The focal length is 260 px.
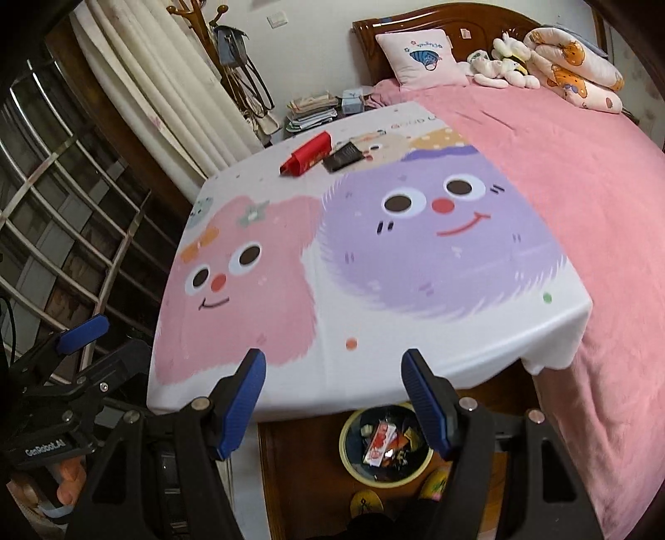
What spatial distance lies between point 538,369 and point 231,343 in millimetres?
485

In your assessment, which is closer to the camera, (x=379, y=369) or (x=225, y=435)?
(x=225, y=435)

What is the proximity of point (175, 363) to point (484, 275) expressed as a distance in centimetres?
45.2

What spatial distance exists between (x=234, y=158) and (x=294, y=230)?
26.12 inches

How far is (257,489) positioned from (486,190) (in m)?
1.043

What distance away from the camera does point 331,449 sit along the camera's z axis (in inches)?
30.78

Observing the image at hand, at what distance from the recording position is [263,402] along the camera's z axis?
10.35 inches

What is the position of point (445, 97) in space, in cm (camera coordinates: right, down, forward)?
(46.8, -78.3, 77.0)

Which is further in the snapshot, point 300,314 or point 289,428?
point 289,428

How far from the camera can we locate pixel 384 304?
277mm

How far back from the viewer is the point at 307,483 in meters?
0.728

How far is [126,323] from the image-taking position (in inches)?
20.54

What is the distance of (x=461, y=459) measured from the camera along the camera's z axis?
0.161 ft

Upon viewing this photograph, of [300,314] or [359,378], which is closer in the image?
[359,378]

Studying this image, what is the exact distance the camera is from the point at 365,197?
1.239 ft

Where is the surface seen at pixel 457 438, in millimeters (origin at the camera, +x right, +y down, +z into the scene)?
(39, 48, 62)

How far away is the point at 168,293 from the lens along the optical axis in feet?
1.428

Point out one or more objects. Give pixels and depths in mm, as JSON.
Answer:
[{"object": "red-and-white pack", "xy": [379, 447], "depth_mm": 605}]
